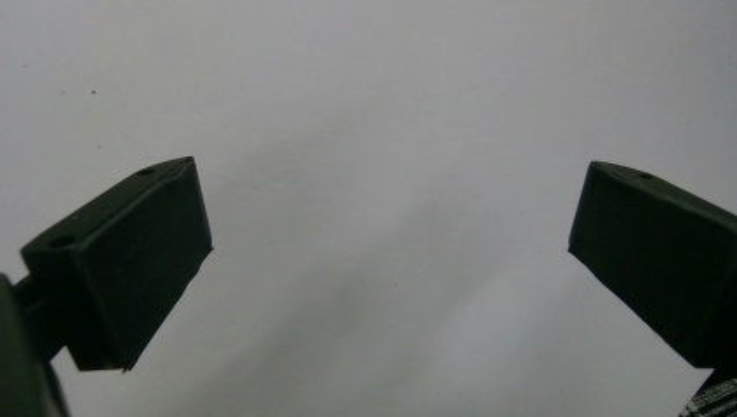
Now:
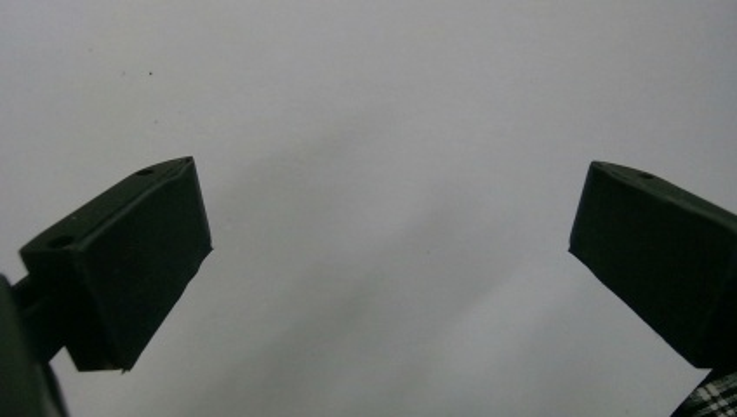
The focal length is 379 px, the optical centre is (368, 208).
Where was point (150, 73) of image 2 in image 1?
[92, 93]
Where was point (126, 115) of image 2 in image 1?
[64, 141]
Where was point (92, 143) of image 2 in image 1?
[26, 173]
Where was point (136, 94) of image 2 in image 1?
[76, 117]
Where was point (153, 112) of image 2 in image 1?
[96, 136]
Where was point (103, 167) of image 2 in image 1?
[38, 201]
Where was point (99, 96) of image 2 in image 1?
[34, 119]
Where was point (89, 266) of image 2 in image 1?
on the gripper
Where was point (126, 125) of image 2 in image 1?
[64, 152]
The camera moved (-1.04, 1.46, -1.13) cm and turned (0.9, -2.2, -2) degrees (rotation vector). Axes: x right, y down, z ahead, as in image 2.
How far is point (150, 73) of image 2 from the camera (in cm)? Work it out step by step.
In image 1: (92, 93)
Lens distortion: small
Without the rotation = (92, 93) rotated by (-0.9, 2.2, 2) degrees = (119, 93)
Disparity in x = 119 - 150 = -31 px
Pixels from centre = 119 - 368 = -249 px
Depth = (focal length · move right - pixels from centre · move ahead) / disparity = (379 · (-1.04) - (-249) · (-1.13)) / (-31) = (-394.16 - 281.37) / (-31) = -675.53 / (-31) = 21.8 cm
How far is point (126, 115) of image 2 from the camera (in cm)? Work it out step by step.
In image 1: (64, 141)
Lens distortion: small
Without the rotation = (64, 141) rotated by (-0.9, 2.2, 2) degrees = (90, 139)
Disparity in x = 90 - 126 = -36 px
Pixels from centre = 90 - 368 = -278 px
Depth = (focal length · move right - pixels from centre · move ahead) / disparity = (379 · (-1.04) - (-278) · (-1.13)) / (-36) = (-394.16 - 314.14) / (-36) = -708.3 / (-36) = 19.7 cm
